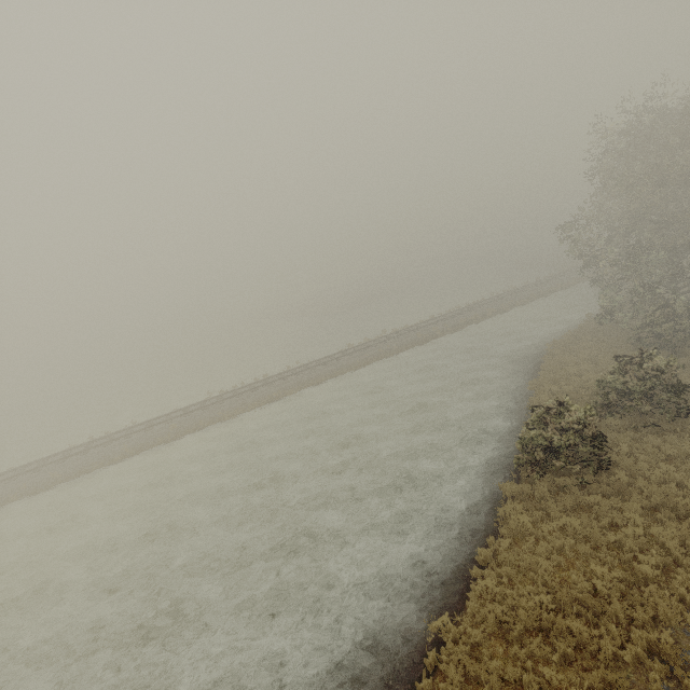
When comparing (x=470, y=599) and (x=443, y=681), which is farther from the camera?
(x=470, y=599)

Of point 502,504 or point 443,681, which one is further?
point 502,504

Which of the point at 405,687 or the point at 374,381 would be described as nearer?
the point at 405,687

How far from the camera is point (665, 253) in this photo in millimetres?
21641

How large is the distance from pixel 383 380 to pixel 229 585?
1860 cm

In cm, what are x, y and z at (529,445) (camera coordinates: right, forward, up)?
(761, 1420, -415)

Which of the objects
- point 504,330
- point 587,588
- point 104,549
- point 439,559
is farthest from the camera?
point 504,330

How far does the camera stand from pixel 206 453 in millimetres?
23250

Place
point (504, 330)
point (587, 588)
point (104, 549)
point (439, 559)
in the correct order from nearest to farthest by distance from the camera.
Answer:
point (587, 588), point (439, 559), point (104, 549), point (504, 330)

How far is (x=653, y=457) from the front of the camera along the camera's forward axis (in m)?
13.2

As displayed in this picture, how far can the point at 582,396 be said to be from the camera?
17.9 m

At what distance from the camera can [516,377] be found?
908 inches

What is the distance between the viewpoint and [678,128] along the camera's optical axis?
19.2 m

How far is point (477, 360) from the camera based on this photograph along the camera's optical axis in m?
27.8

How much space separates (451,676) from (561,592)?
11.7 ft

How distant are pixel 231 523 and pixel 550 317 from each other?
34.0m

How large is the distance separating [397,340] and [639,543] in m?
27.2

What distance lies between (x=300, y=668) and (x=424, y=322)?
34867 mm

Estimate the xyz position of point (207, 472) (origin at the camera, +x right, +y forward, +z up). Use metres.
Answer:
(-8.26, 20.73, -7.68)

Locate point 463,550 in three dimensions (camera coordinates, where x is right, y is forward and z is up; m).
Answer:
(3.94, 11.52, -6.86)

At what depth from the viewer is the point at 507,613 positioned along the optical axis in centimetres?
891
